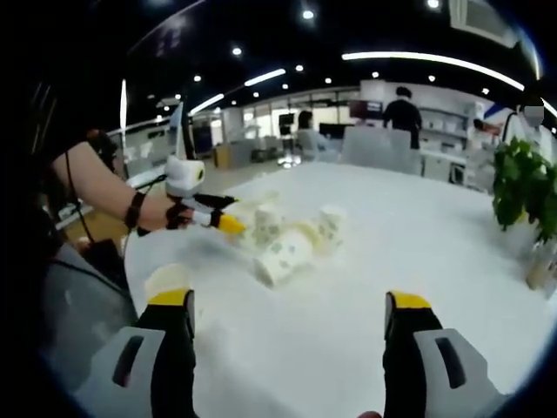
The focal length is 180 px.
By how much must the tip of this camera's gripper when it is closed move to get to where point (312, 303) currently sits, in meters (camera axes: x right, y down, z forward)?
(0.024, 0.077, 0.114)

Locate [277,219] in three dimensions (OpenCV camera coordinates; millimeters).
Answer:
(-20, 14, 349)

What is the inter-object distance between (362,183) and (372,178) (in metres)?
0.119

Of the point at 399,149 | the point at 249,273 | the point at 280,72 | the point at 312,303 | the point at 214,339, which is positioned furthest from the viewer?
the point at 280,72

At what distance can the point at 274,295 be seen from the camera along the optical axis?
0.260m

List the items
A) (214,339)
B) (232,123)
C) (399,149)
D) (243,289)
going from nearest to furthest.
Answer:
(214,339) → (243,289) → (399,149) → (232,123)

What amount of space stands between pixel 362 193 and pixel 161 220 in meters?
0.618

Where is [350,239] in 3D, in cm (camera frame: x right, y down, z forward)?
(13.6, 5.9, 38.3)

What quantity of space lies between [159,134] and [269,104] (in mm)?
3635

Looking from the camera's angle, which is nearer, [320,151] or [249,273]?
[249,273]

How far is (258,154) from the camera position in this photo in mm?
5351

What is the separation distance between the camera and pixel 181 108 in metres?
0.499

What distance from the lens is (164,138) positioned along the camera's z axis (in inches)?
178.22

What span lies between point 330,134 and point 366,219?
4.660 metres

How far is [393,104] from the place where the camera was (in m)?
1.695

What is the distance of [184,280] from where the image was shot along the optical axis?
17.6 centimetres

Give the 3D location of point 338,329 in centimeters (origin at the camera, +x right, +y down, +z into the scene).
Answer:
(6.4, 15.1, 19.6)

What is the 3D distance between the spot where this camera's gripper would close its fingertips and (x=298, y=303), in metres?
0.140

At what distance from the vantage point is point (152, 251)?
37.2 cm

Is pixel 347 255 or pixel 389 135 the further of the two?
pixel 389 135

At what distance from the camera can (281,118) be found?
174.30 inches

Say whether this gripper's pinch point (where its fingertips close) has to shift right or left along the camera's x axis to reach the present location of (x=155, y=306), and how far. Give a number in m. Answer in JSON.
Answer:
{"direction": "left", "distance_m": 0.083}

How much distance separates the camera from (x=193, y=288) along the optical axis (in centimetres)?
27.2

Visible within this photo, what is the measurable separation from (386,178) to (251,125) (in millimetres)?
5390

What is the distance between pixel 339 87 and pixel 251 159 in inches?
137.42

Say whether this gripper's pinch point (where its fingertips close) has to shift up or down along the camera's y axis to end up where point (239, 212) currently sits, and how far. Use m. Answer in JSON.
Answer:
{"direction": "up", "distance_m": 0.053}

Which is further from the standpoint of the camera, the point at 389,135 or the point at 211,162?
the point at 211,162
